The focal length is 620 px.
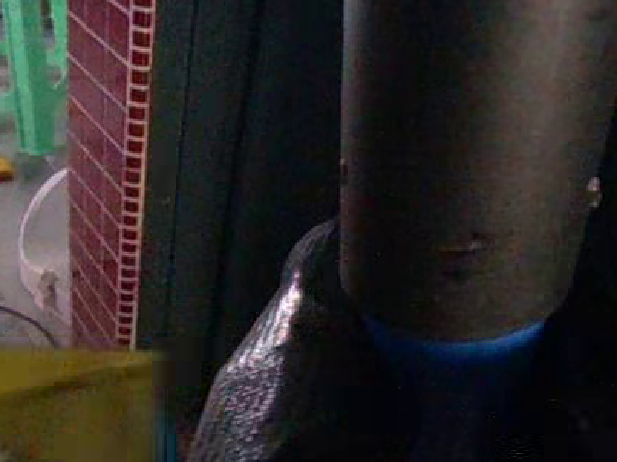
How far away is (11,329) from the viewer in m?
1.093

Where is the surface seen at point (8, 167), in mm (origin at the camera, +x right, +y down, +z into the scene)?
(-653, -140, 1421)

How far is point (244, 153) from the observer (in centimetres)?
71.8

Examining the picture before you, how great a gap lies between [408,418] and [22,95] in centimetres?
154.7

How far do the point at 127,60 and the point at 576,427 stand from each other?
2.040ft

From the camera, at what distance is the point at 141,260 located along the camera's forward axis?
0.777m

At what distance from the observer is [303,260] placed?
72 mm

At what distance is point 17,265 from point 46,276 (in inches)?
5.36

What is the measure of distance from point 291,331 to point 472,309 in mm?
18

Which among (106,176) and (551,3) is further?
(106,176)

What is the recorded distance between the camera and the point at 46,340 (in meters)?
1.089

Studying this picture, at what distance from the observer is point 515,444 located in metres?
0.072

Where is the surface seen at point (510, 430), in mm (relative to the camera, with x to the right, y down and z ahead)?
(24, 24, 71)

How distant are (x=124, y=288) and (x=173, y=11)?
1.184ft

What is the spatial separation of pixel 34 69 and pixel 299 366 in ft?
5.038

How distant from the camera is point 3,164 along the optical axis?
1417mm

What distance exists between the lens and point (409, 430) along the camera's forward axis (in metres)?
0.069

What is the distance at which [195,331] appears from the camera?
906mm

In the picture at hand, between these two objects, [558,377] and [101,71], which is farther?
[101,71]

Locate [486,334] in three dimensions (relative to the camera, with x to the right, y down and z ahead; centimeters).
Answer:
(1.8, 1.0, 6.0)

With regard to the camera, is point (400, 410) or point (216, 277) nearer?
point (400, 410)
